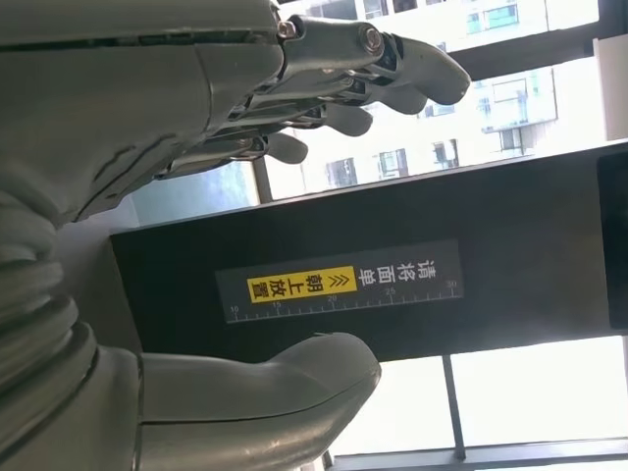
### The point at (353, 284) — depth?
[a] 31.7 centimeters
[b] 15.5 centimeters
a

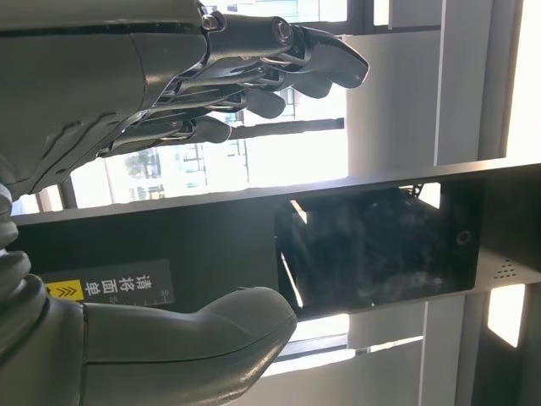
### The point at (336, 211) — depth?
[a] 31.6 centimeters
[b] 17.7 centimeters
a

